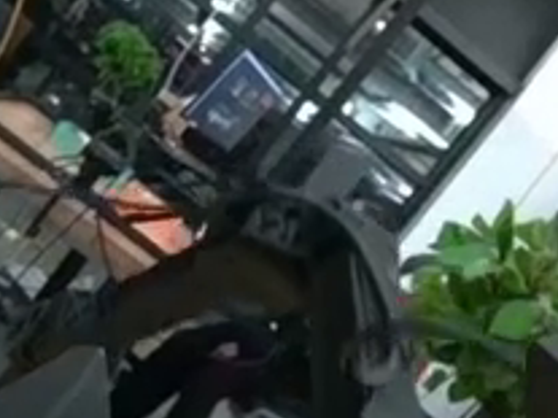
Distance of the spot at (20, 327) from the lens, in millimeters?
Approx. 755 mm.
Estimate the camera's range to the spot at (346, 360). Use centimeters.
Approx. 41.4 cm.
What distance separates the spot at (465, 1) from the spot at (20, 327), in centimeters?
Approx. 415.8 cm.
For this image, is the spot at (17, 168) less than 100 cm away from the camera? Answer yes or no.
No.
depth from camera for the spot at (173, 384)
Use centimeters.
Approx. 214.0 cm.
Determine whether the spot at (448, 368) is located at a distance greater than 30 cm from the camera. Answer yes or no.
Yes.
